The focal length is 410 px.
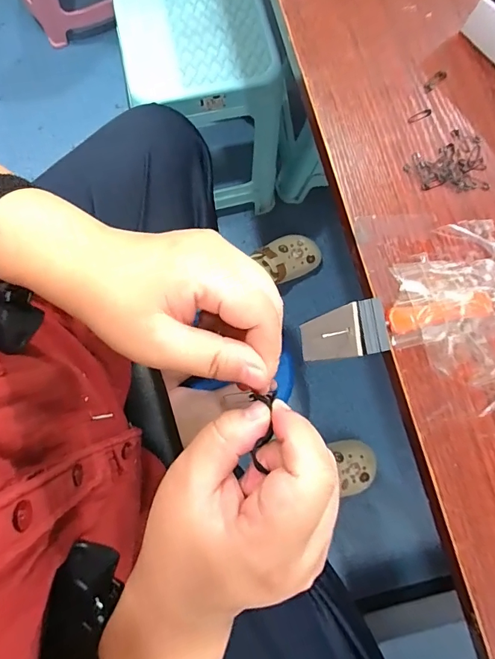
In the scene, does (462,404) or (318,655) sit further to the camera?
(318,655)

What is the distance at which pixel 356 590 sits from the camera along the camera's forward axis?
1.02m

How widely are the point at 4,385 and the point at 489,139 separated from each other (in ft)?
1.16

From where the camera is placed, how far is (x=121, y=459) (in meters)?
0.34

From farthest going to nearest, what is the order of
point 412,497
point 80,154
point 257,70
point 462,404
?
point 412,497, point 257,70, point 80,154, point 462,404

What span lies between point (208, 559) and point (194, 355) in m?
0.08

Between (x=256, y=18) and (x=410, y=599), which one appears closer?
(x=256, y=18)

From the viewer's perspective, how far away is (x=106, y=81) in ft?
3.30

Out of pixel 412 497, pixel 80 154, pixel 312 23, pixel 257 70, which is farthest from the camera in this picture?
pixel 412 497

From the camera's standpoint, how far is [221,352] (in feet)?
0.62

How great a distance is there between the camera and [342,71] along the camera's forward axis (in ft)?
0.95

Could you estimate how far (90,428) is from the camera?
0.32 m

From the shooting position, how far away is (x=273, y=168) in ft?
2.73

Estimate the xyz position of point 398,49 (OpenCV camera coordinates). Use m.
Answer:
(0.115, -0.217, 0.295)

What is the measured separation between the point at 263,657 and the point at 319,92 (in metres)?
0.46

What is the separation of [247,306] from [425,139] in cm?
20.4

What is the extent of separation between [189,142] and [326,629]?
45.7 cm

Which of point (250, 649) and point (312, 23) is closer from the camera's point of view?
point (312, 23)

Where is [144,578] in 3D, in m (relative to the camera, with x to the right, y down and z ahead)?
(-0.050, 0.114, 0.210)

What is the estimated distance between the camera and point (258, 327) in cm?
19.0

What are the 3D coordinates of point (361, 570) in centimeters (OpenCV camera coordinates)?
(24.4, 52.2, 105.1)

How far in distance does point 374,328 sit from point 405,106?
169 millimetres

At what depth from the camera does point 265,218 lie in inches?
42.01
